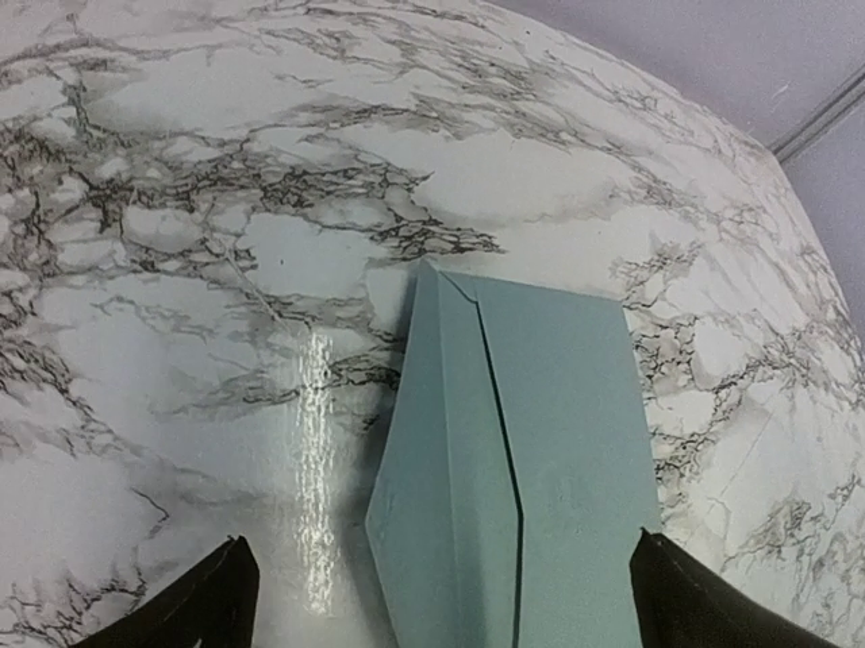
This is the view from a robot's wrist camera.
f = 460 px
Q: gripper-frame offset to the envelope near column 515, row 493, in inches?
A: right by 1.2 inches / down by 1.9 inches / forward by 2.9 inches
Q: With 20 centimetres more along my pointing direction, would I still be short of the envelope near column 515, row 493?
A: no
